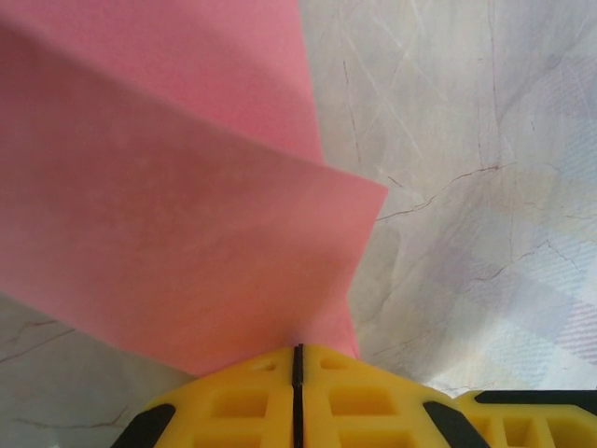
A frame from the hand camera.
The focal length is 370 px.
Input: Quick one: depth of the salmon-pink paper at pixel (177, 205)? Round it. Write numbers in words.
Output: Six centimetres.
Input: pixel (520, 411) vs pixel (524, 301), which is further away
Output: Pixel (524, 301).
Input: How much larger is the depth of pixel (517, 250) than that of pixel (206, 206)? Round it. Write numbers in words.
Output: Ten centimetres.
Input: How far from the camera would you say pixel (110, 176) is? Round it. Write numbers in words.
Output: Five centimetres.
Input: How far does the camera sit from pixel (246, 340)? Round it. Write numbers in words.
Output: Eight centimetres.
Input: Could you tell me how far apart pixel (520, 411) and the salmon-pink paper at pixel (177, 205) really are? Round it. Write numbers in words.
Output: Eleven centimetres.
